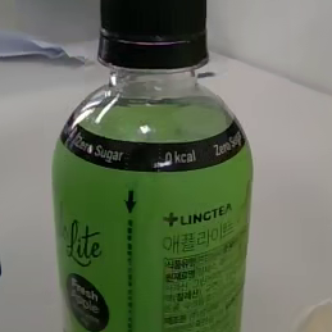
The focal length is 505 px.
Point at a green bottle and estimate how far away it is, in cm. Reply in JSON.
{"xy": [153, 254], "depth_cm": 13.5}
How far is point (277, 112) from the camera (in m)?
0.619
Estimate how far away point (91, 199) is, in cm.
13.5
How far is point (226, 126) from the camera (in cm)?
14.5
